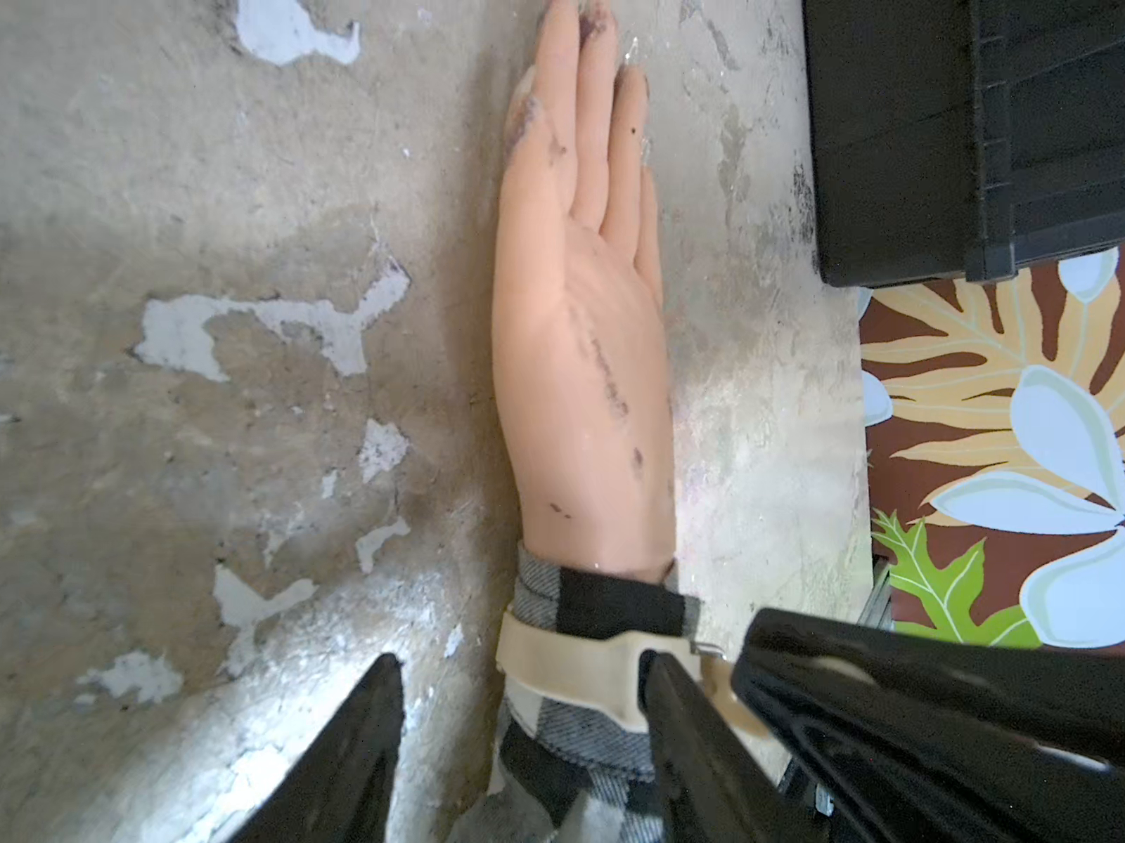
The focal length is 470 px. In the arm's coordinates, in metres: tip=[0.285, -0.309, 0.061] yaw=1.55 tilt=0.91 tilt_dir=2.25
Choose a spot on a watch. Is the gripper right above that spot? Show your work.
Watch: pixel (563, 645)
Where the gripper would land: (406, 618)
Gap right in the picture ≈ 0.025 m
Gap up in the picture ≈ -0.003 m
Picture right, in the arm's axes = (cos(yaw), sin(yaw)) = (cos(1.55), sin(1.55)) = (0.021, 1.000)
Picture up, in the arm's axes = (-sin(yaw), cos(yaw)) = (-1.000, 0.021)
Move = gap right * picture right + gap up * picture up = 0.025 * (0.021, 1.000) + (-0.003) * (-1.000, 0.021) = (0.004, 0.025) m
Goal = tip + move = (0.285, -0.309) + (0.004, 0.025) = (0.289, -0.284) m
Distance to move = sqrt(0.004^2 + 0.025^2) = 0.025 m
Lined up (within 0.02 m)? 0.025 >= 0.02, so no
